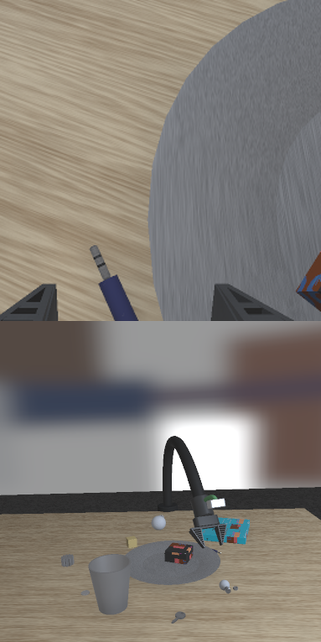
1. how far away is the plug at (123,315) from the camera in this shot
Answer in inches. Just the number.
4.3
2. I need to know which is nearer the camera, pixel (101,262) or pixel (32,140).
pixel (101,262)
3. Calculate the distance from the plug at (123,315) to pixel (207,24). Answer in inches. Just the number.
6.2
